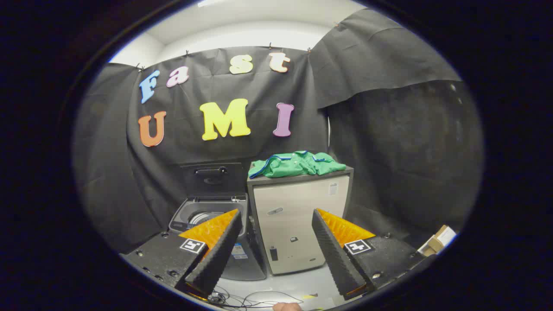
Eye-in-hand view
The spot at (302,75) appears at a camera distance of 0.96 meters.
The segment joining the cabinet at (298,225) and the green clothes at (296,164) has a length of 0.26 meters.
Seen from the camera, the spot at (171,198) lies further off than the spot at (274,217) by about 0.45 meters.
The actual distance between the spot at (338,68) and the spot at (171,198) is close to 1.76 meters.
The green clothes at (296,164) lies at roughly 0.48 meters from the camera.
The distance from the camera to the spot at (321,142) is 1.05 meters.
